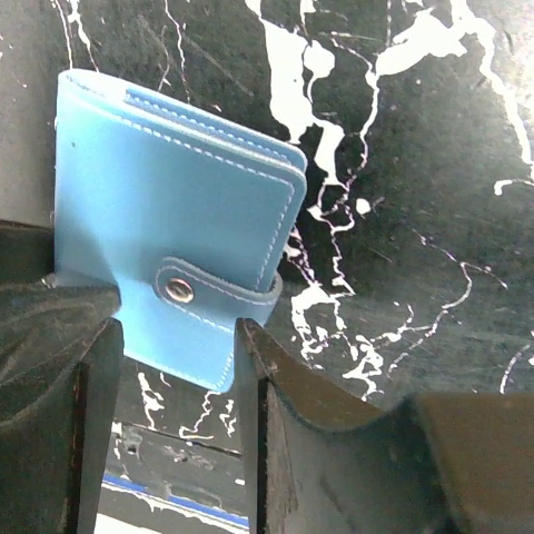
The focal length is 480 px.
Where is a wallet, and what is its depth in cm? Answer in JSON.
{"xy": [180, 188], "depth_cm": 13.8}
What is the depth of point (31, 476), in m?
0.066
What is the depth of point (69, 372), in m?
0.097
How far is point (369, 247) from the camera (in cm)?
14.9
